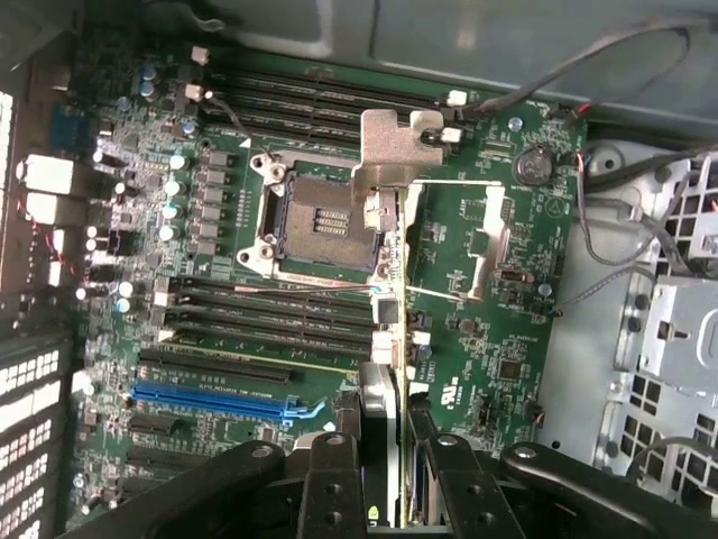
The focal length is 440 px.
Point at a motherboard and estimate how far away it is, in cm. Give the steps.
Position in the image: (236, 305)
Edges: (82, 277), (546, 347)
Size in pixels = sqrt((546 - 82)**2 + (347 - 277)**2) = 469 px
Real size ~ 27.4 cm
Depth = focal length * real size / size in pixels = 440 * 27.4 / 469 = 25.7 cm
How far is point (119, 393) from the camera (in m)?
0.267
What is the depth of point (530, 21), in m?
0.186
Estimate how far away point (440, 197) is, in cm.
26.3
